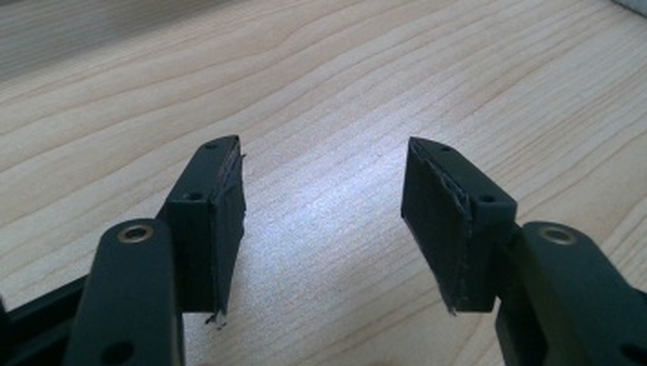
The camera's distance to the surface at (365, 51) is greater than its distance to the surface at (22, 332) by 0.112 m.
